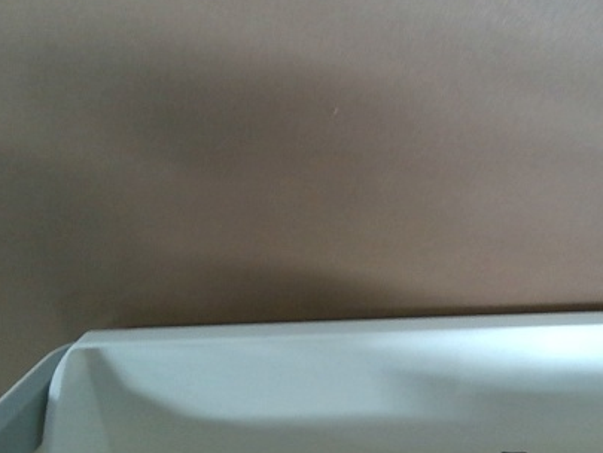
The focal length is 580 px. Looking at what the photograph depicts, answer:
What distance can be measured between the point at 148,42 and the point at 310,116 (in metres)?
0.064

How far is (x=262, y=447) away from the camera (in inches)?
9.23

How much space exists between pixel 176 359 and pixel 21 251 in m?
0.084

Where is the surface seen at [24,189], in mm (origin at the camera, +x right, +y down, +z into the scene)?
(-110, -14, 246)

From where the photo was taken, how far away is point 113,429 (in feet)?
0.791

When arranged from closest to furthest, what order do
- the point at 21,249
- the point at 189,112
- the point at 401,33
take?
the point at 401,33 < the point at 189,112 < the point at 21,249

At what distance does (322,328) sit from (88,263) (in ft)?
0.343

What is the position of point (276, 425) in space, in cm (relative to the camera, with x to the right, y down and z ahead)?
(-1.0, 8.0, 23.1)

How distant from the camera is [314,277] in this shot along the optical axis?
0.243 m

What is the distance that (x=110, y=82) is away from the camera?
22.7 cm

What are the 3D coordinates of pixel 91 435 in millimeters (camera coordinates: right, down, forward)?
(-82, 82, 234)

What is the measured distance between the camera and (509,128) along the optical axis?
0.212 meters

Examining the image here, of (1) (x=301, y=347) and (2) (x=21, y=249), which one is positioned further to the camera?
(2) (x=21, y=249)

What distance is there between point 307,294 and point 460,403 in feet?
0.252

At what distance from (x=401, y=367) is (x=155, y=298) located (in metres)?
0.110

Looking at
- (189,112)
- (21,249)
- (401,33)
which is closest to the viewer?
(401,33)

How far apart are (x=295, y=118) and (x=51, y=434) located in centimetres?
14.5

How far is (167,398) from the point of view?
0.235 metres

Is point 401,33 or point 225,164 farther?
point 225,164

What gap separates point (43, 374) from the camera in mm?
231

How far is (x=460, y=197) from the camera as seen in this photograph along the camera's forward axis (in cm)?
22.3

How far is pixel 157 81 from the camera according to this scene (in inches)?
8.82
